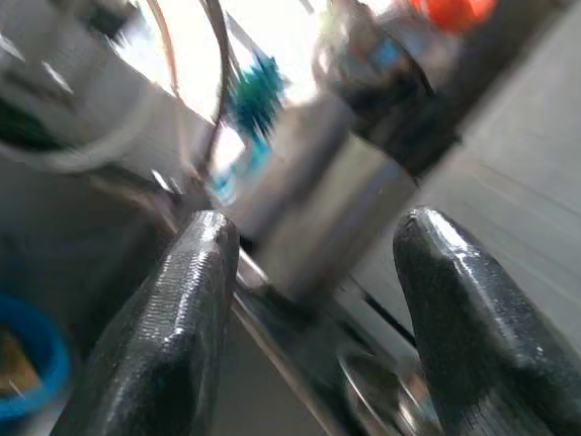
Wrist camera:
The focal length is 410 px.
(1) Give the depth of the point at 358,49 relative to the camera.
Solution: It's 20.3 inches away.
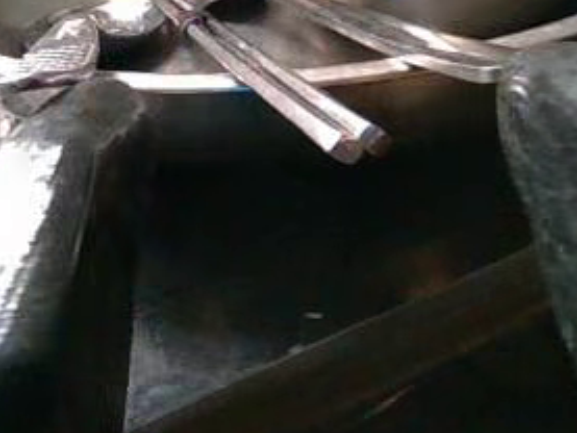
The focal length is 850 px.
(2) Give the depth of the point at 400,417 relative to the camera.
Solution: It's 5.5 inches away.
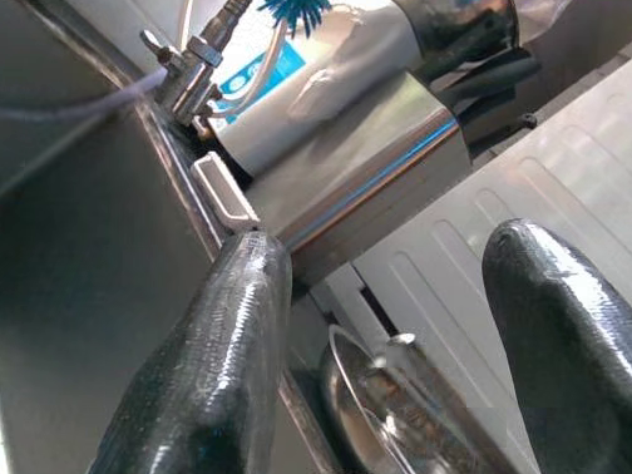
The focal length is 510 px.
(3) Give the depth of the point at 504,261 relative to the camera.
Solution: It's 3.6 inches away.
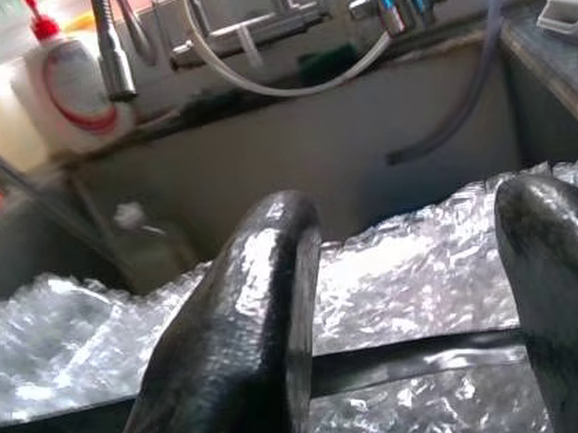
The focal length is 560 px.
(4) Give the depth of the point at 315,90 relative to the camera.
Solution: It's 21.7 inches away.
